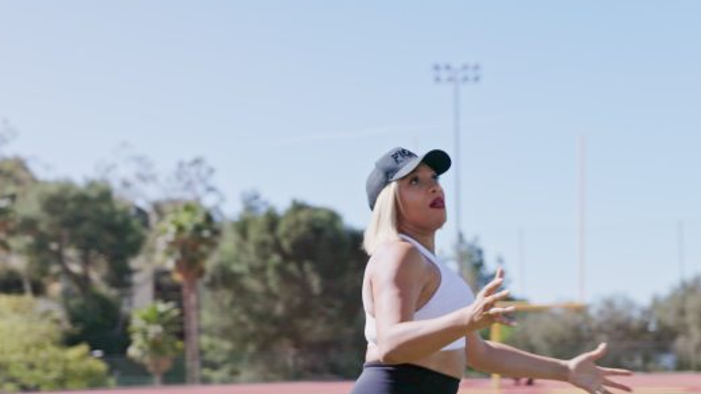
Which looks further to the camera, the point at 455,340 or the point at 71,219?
the point at 71,219

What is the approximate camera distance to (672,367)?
116ft

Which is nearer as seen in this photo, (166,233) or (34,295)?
(166,233)

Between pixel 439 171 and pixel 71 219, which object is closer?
pixel 439 171

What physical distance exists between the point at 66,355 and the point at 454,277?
37.1m

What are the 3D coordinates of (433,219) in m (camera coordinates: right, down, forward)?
(0.22, 0.06, 3.02)

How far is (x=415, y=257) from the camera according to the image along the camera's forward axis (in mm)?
2874

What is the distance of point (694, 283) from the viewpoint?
38.1m

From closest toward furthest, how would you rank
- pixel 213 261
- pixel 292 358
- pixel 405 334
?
pixel 405 334
pixel 292 358
pixel 213 261

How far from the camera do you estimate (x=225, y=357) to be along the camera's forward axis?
44489 mm

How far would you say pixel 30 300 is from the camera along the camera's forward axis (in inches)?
1777

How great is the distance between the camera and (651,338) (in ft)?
125

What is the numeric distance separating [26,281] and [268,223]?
1349 centimetres

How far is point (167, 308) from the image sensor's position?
3939 centimetres

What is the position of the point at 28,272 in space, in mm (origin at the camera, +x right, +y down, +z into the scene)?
(-14883, 3488, 51765)

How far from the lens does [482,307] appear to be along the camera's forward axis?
263cm

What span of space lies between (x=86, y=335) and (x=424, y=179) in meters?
46.6

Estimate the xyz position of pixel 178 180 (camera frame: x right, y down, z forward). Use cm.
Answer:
(-968, -91, 6308)

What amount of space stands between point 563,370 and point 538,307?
654 inches

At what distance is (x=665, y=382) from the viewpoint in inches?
987

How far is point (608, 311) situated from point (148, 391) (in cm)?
1690

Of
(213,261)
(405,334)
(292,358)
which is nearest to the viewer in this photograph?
(405,334)

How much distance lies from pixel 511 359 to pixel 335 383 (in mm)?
27429
